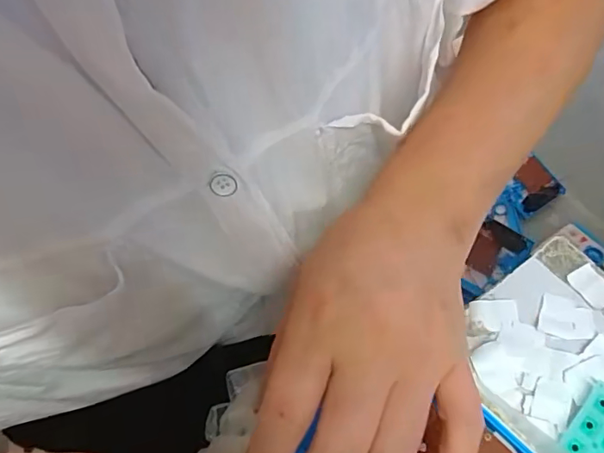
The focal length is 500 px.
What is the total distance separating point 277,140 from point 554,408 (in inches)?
8.12

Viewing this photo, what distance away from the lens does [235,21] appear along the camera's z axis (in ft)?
0.668

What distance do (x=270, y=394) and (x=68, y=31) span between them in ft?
0.462

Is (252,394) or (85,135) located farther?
(252,394)

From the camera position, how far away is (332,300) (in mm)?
189

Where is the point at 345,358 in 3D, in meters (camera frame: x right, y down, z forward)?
(0.017, 0.050, 0.181)

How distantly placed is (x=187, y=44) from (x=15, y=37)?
2.12 inches

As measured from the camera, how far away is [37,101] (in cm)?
18.7

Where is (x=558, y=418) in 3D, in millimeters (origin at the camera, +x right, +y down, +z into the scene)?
(142, 106, 249)

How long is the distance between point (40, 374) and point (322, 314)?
16.5 cm

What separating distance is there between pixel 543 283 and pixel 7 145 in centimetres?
28.1

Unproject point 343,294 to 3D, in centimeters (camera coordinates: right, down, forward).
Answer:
(1.7, 2.7, 19.0)

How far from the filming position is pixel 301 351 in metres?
0.186

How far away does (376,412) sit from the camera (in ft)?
0.574

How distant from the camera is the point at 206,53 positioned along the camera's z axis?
208 mm

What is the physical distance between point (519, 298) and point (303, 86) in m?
0.184

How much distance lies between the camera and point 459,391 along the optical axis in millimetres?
189

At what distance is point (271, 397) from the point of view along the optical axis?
0.606 feet

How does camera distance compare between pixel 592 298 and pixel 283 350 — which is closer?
pixel 283 350

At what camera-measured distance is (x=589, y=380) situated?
25.7cm

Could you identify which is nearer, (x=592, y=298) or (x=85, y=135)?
(x=85, y=135)
